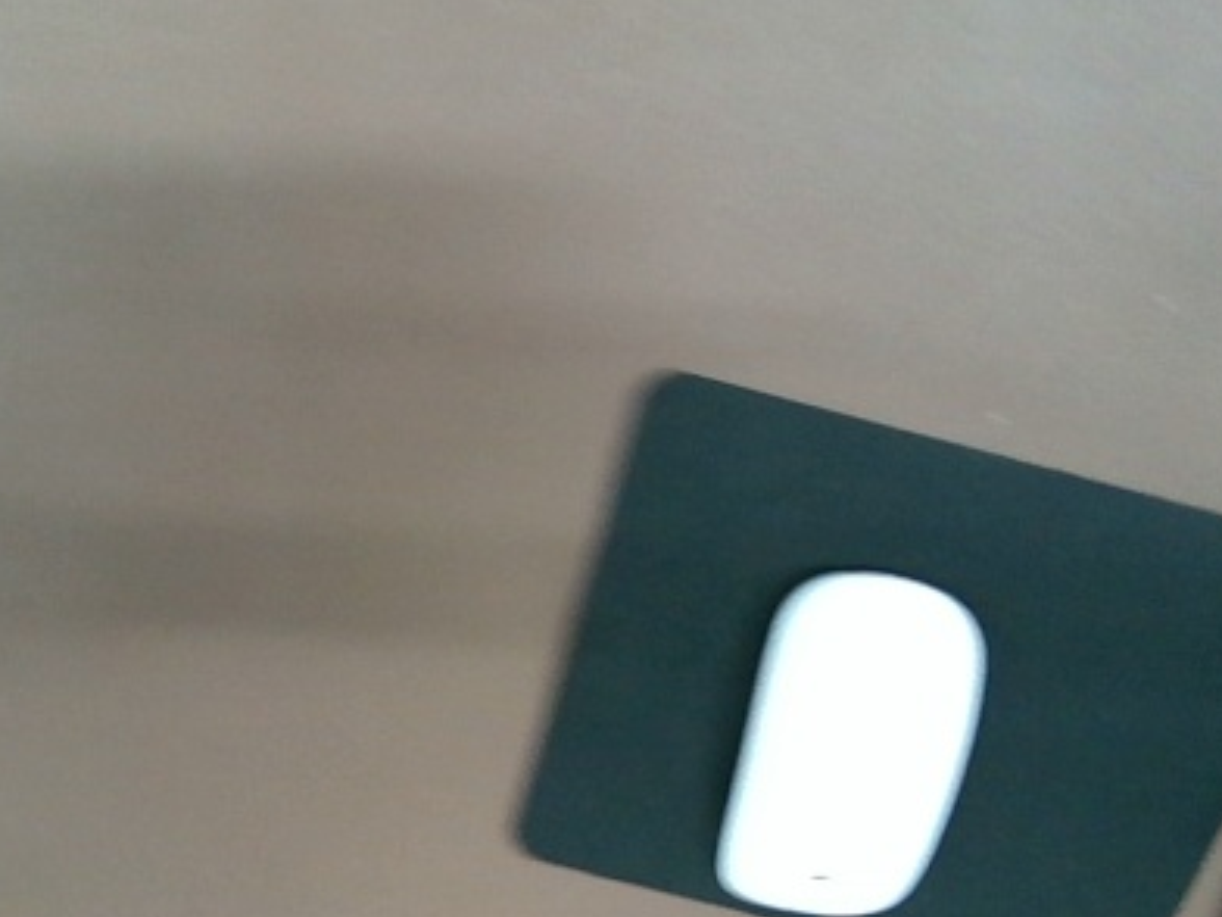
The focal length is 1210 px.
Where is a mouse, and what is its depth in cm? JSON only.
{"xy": [852, 740], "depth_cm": 33.8}
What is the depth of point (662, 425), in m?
0.336
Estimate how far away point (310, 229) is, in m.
0.326
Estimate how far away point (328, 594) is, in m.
0.362
